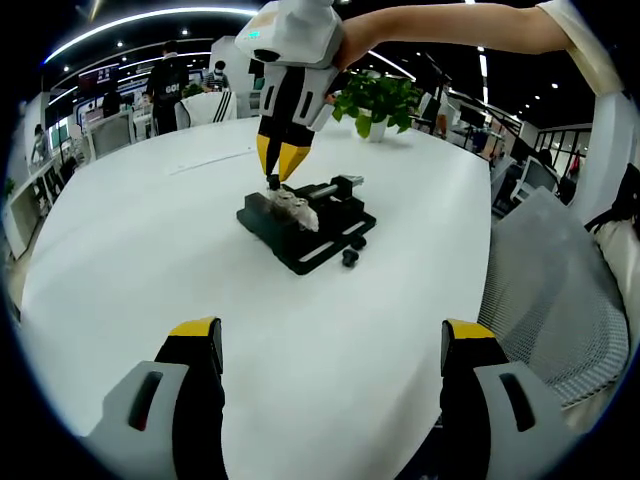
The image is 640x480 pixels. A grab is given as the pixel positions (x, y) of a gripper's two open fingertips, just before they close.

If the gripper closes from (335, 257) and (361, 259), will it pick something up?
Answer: Yes

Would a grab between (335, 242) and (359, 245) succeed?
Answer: No

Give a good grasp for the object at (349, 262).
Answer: [[334, 253], [362, 267]]

